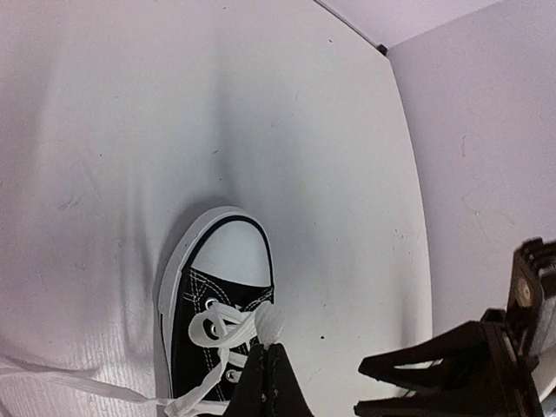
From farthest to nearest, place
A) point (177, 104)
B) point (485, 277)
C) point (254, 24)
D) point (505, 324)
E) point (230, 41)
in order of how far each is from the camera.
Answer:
1. point (485, 277)
2. point (254, 24)
3. point (230, 41)
4. point (177, 104)
5. point (505, 324)

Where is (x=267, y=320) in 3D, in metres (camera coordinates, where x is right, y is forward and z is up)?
(-0.001, 0.092, -0.038)

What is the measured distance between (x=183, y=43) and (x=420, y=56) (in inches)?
23.75

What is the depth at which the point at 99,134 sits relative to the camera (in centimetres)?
18.3

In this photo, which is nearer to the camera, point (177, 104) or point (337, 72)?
point (177, 104)

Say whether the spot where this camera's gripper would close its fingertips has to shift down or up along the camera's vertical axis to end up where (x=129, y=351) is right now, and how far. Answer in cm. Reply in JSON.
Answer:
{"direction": "down", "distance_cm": 4.9}

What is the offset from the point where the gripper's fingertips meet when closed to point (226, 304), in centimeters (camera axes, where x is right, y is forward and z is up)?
(-2.9, 9.0, -1.4)

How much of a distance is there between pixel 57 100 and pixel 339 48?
43.9 cm

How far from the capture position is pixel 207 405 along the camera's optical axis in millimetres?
158

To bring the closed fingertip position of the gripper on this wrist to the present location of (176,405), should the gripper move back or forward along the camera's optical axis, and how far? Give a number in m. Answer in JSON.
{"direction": "forward", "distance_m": 0.048}

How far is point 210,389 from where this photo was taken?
6.37 inches

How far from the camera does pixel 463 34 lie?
508mm

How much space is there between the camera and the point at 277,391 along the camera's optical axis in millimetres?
64

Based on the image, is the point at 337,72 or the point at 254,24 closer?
the point at 254,24

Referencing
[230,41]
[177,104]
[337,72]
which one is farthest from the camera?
[337,72]

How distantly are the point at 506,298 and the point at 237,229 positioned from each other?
0.57m

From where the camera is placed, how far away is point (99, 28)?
189 millimetres

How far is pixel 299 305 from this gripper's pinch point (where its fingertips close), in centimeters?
19.6

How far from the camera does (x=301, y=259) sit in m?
0.29

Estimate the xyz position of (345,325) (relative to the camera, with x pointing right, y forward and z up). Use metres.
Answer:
(0.089, 0.324, -0.145)

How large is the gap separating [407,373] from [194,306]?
5.78 inches

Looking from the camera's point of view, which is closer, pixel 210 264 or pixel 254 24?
pixel 210 264

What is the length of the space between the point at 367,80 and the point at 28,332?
1.903 feet

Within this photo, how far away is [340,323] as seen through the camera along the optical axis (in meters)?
0.32

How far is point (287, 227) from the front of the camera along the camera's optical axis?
0.951 ft

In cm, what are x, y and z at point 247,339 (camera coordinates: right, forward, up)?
(-1.5, 17.8, -8.8)

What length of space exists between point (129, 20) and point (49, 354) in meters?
0.27
